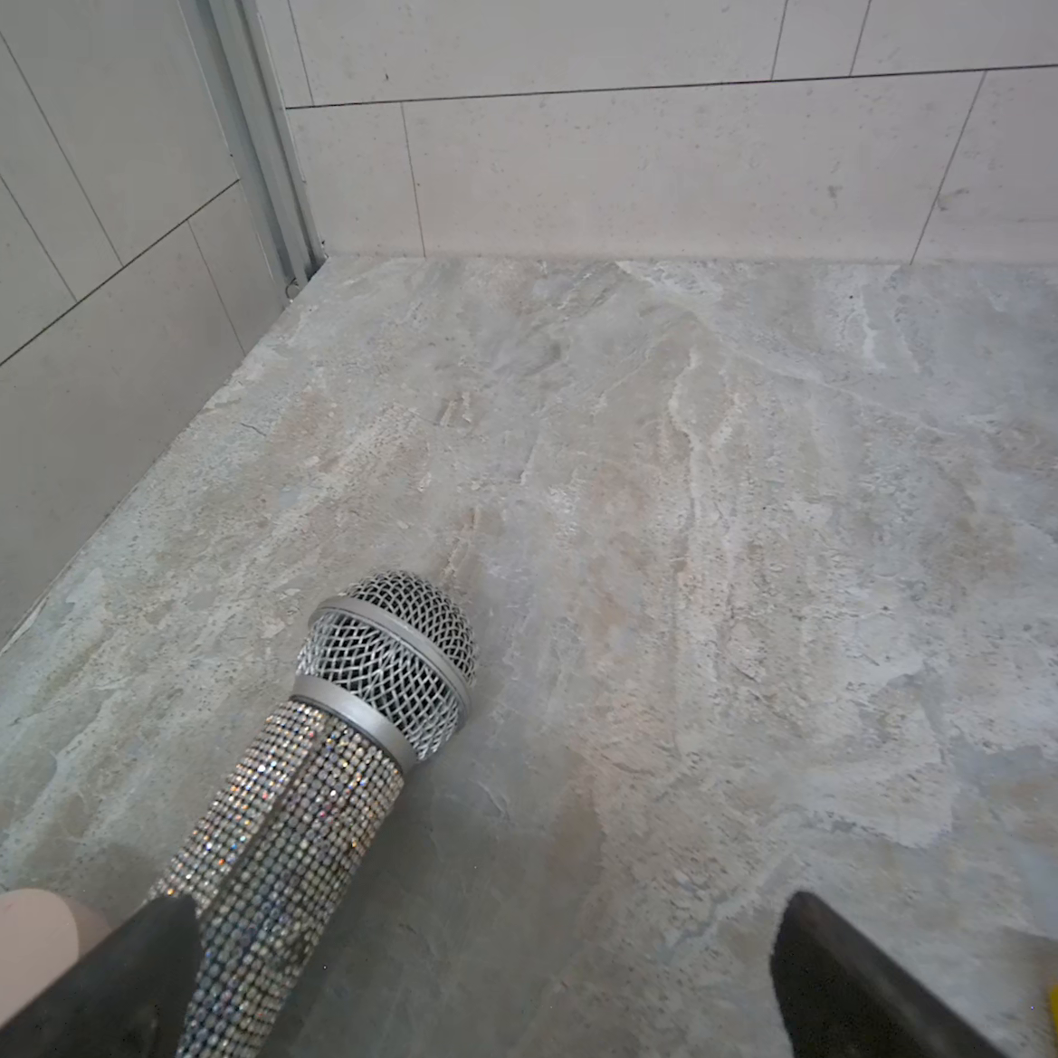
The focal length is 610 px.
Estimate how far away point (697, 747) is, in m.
0.173
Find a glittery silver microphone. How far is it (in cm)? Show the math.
Pixel: (266, 862)
Edges: (225, 787), (358, 864)
Size in pixels = sqrt((358 - 225)**2 + (864 - 787)**2) = 154 px
Physical size ~ 3.4 cm
Distance from the camera = focal length * physical size / size in pixels = 610 * 3.4 / 154 = 13.5 cm
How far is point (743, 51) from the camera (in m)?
0.311
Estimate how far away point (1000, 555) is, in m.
0.200
